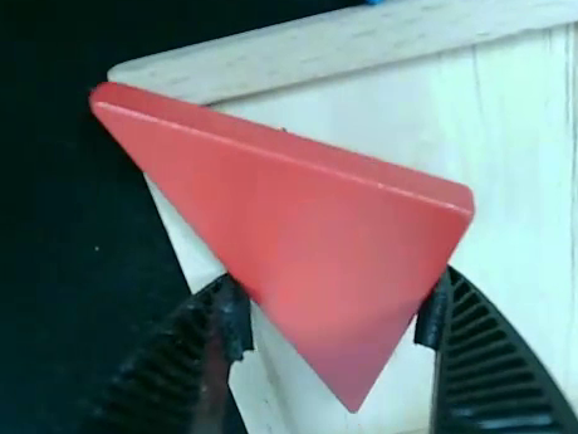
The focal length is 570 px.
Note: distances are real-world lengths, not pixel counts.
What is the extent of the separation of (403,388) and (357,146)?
0.240 ft

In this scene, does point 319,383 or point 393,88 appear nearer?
point 393,88

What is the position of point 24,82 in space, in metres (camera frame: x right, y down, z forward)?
(-0.053, -0.027, 0.117)

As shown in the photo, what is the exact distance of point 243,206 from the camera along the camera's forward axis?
4.59 inches

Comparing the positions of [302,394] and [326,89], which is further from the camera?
[302,394]

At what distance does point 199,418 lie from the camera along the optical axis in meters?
0.094

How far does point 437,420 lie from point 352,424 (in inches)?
3.24

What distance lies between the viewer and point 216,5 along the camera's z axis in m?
0.114

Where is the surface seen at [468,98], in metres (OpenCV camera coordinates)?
(0.039, -0.026, 0.124)

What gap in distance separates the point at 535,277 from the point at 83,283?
0.113m

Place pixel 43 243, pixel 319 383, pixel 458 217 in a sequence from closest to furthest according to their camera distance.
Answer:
1. pixel 458 217
2. pixel 43 243
3. pixel 319 383

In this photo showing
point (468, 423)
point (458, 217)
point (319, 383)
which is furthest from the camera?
point (319, 383)

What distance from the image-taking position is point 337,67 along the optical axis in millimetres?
113

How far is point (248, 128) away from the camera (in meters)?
0.111

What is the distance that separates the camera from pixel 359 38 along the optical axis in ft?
0.363

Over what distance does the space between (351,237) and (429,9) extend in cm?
4.7

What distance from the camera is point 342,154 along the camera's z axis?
0.111 meters

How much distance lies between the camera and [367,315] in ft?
0.420

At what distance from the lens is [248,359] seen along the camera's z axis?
0.150 meters

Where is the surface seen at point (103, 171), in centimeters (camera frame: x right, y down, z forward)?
(-4.1, -1.0, 12.7)

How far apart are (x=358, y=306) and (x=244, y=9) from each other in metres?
0.067

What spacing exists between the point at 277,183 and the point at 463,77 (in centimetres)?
4.7

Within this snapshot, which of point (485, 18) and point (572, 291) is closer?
point (485, 18)
